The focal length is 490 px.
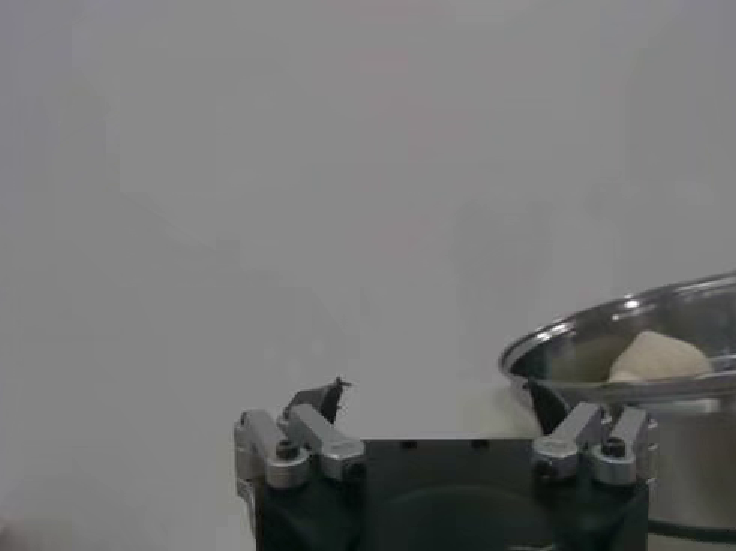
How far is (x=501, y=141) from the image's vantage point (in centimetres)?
60.7

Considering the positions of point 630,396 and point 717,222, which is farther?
point 717,222

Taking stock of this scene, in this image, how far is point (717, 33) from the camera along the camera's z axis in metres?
0.593

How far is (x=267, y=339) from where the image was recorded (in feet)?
2.045

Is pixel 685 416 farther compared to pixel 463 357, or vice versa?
pixel 463 357

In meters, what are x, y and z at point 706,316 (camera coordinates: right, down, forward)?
(0.289, 0.035, 0.394)

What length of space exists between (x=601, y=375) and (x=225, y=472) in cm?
46.8

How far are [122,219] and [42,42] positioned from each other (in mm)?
226

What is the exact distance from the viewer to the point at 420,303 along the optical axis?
61.7 centimetres

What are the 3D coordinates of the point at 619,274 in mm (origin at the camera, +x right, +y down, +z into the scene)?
(324, -1, 607)

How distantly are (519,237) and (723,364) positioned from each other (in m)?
0.279

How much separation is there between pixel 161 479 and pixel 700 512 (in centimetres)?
60.9

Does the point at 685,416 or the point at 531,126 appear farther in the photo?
the point at 531,126

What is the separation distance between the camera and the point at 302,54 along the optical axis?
60.9 cm

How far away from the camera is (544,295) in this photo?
611mm

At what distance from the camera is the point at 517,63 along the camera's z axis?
60.2 centimetres

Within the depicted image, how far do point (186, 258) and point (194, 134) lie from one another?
15.1 centimetres

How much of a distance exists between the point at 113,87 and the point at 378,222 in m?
0.356

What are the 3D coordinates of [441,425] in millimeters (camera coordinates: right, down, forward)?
(95, 192, 623)

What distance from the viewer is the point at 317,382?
0.624m

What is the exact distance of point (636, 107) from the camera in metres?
0.599
